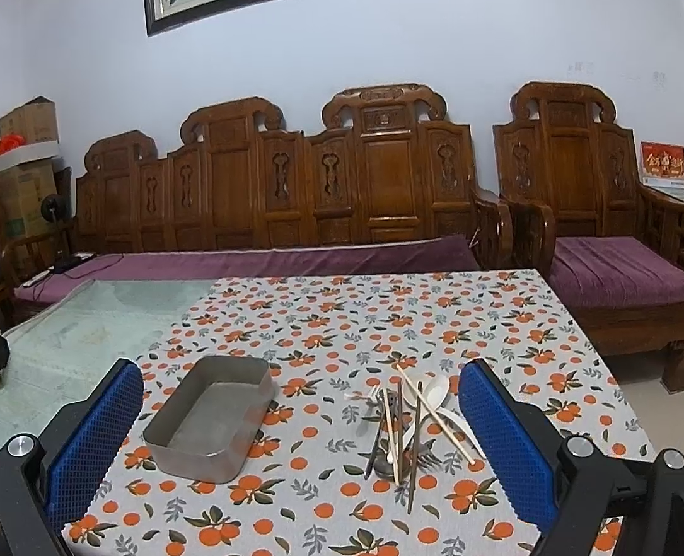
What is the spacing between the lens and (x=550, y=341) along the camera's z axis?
0.62 m

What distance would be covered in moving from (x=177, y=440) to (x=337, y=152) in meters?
1.36

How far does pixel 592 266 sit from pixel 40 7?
3.31m

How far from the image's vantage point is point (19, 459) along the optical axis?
0.182 ft

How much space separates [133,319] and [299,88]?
4.004 ft

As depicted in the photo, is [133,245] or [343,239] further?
[133,245]

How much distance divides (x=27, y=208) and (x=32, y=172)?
0.21m

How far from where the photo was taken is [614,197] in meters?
1.36

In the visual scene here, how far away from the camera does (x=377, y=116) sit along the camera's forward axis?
4.985 ft

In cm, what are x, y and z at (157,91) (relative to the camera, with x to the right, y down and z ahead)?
(-92.2, -94.8, 165.0)

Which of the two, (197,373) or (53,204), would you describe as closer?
(197,373)

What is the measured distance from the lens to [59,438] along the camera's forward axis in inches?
2.71

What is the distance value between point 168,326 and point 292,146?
1065 millimetres

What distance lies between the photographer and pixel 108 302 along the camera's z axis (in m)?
0.94

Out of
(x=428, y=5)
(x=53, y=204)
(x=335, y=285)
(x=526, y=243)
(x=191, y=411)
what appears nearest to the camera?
(x=191, y=411)

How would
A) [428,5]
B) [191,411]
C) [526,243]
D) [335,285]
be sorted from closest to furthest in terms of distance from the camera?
[191,411] < [335,285] < [526,243] < [428,5]

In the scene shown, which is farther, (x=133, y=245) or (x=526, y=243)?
(x=133, y=245)

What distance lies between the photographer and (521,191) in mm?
1467

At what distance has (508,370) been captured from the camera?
569 millimetres

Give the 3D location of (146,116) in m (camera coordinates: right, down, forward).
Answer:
(-1.002, -0.838, 1.704)

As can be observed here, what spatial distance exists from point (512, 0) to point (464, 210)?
981 millimetres

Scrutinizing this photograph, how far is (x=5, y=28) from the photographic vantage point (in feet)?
4.77

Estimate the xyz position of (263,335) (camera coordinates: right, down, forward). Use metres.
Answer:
(-0.152, 0.114, 0.747)
